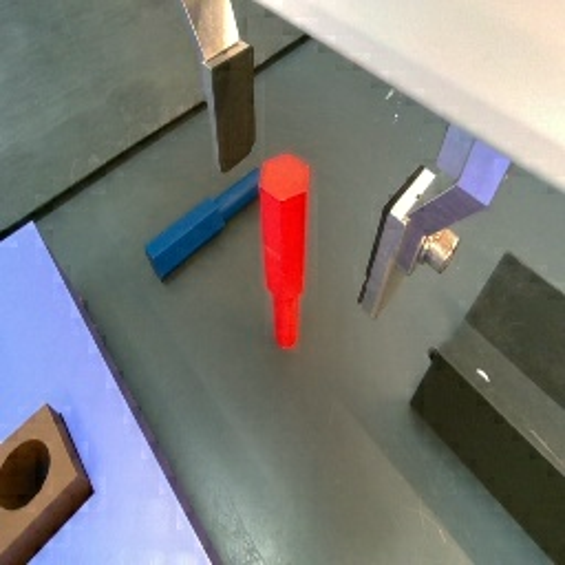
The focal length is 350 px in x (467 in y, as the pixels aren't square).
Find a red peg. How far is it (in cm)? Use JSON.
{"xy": [285, 179], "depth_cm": 14.4}
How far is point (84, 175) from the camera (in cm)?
28.9
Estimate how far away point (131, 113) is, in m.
0.304
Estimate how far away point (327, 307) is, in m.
0.235
